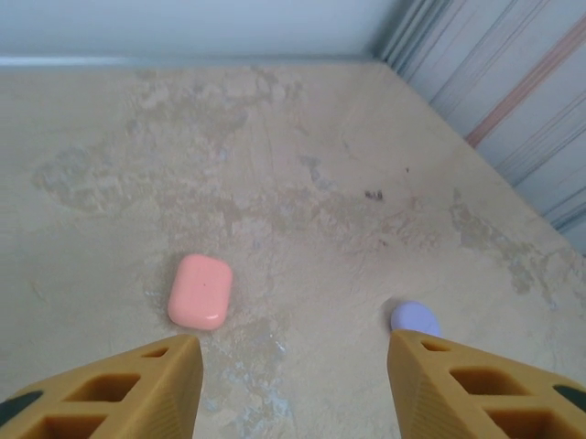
Question: How far is pixel (250,125) from where the picture was taken? Use cm. Round it. Write numbers in words.
Answer: Forty-five centimetres

Question: For the log: distance between pixel (566,347) and pixel (321,183)? Use cm. Round it. Write numbers in words.
Answer: Thirty-six centimetres

Question: Pixel (136,343) and pixel (57,283): distance? Use cm. Round it. Write numbers in words.
Answer: Seven centimetres

